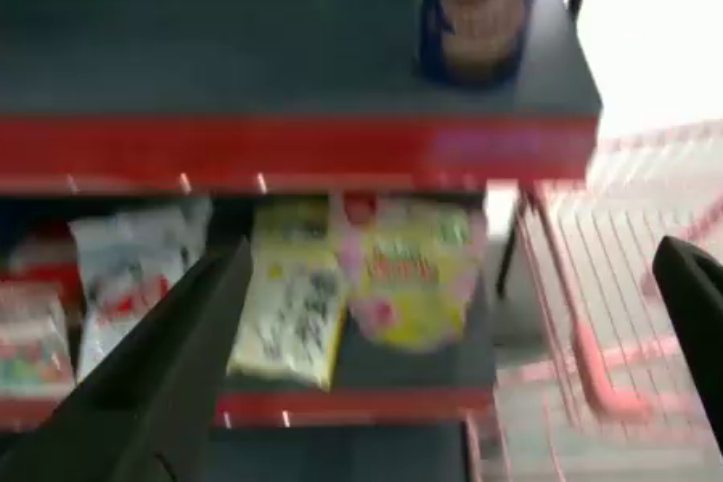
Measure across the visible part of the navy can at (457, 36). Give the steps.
Physical size ≈ 5.6 cm
Edges: (420, 36), (526, 36)
Size in pixels = 526 − 420 = 106 px
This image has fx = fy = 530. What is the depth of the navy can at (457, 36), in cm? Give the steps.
Distance = focal length × physical size ÷ size in pixels = 530 × 5.6 ÷ 106 = 28.0 cm
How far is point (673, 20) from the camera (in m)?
2.204
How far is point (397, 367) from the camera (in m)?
0.659
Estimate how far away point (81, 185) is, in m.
0.310
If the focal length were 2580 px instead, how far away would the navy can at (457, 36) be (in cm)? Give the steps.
Distance = focal length × physical size ÷ size in pixels = 2580 × 5.6 ÷ 106 = 136.3 cm
